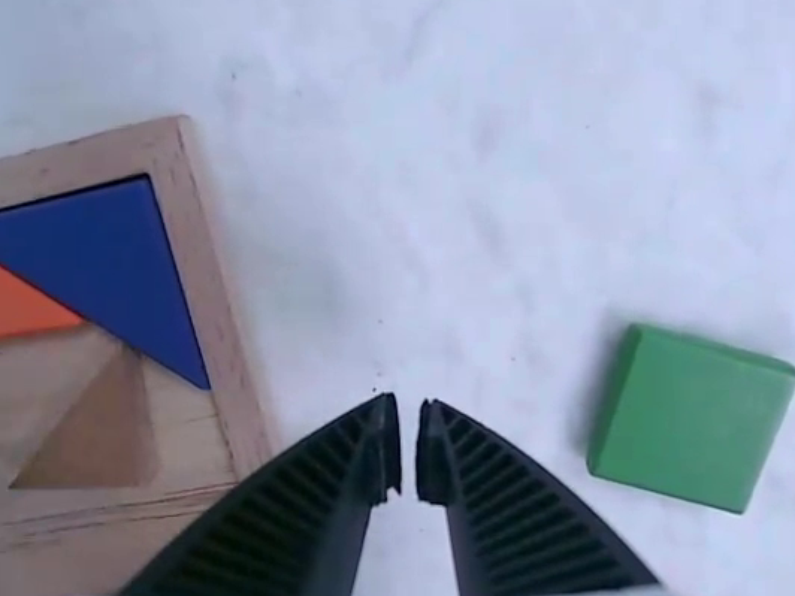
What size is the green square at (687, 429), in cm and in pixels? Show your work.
Actual size ≈ 3.6 cm
Opposite edges: (670, 497), (711, 341)
Size in pixels = sqrt((711 - 670)^2 + (497 - 341)^2) = 161 px
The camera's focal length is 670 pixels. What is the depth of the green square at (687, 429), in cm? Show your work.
Distance = focal length * actual size / size in pixels = 670 * 3.6 / 161 = 15.0 cm
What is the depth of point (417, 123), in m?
0.144
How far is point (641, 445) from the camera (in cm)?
14.9
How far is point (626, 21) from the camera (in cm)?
13.7
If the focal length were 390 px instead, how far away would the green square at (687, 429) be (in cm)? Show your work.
Distance = focal length * actual size / size in pixels = 390 * 3.6 / 161 = 8.7 cm
